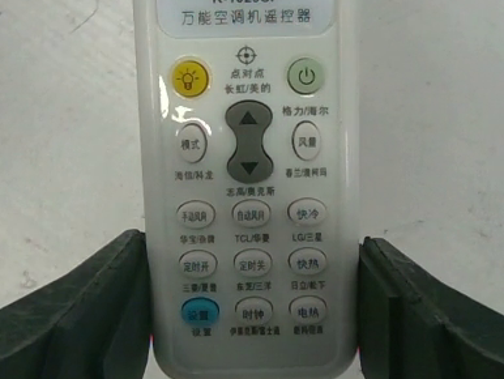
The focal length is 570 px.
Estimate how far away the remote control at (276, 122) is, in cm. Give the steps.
Real size ≈ 4.7 cm
Edge pixels: (140, 123), (357, 122)
Size in pixels = sqrt((357 - 140)^2 + (123 - 122)^2) = 217 px
Distance = focal length * real size / size in pixels = 570 * 4.7 / 217 = 12.3 cm
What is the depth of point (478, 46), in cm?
27.6
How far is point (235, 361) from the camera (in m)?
0.132
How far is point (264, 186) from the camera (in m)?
0.126
